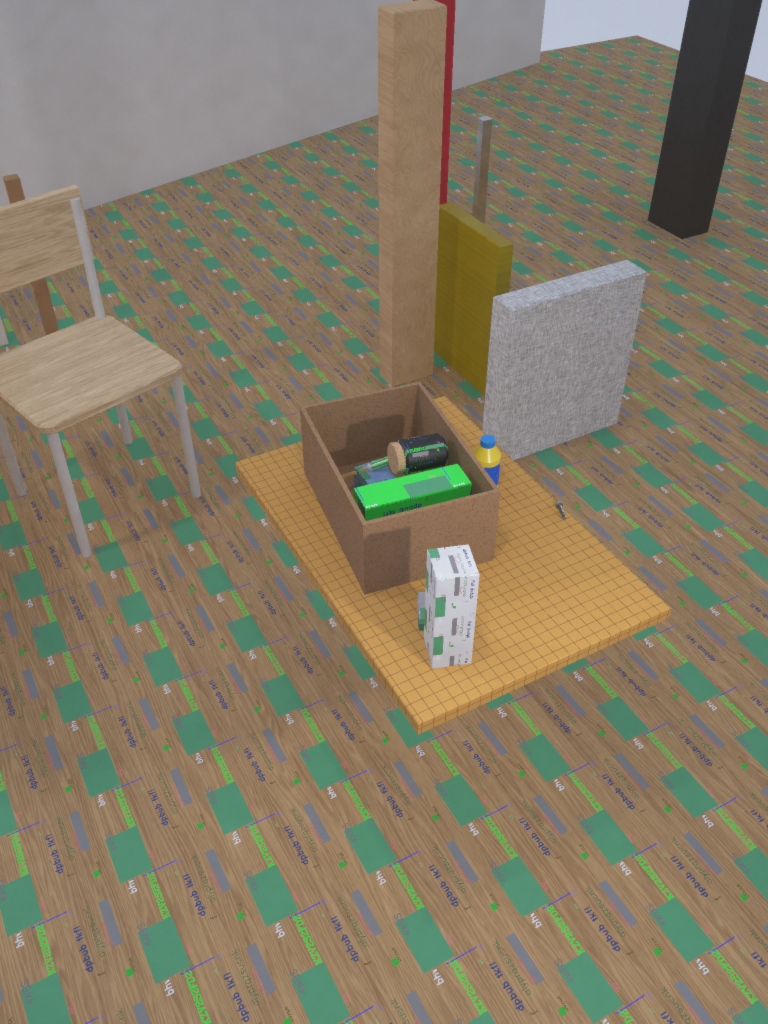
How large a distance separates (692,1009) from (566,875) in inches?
12.92

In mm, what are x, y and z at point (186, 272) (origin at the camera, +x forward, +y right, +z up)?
(3999, -841, 1020)

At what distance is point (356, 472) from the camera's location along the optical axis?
1868mm

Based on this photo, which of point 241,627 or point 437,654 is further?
point 241,627

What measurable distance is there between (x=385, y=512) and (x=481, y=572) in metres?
0.22

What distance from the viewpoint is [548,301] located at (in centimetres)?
266.7

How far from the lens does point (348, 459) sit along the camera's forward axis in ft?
6.54

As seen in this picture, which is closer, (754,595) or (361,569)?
(361,569)

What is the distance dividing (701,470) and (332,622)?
1309 millimetres

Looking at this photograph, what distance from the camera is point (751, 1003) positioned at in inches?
69.14

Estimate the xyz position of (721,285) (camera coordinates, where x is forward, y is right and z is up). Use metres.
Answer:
(3.903, 1.402, 0.941)

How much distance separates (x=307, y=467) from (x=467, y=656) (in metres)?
0.58

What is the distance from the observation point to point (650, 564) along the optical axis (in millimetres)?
2647

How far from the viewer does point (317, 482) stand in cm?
188.0

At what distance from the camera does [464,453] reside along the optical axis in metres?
1.77

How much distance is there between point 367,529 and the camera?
5.298 feet

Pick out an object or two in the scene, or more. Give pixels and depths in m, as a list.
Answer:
- box (450, 605): 1.489 m
- jar (417, 454): 1.775 m

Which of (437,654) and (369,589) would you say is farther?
(369,589)
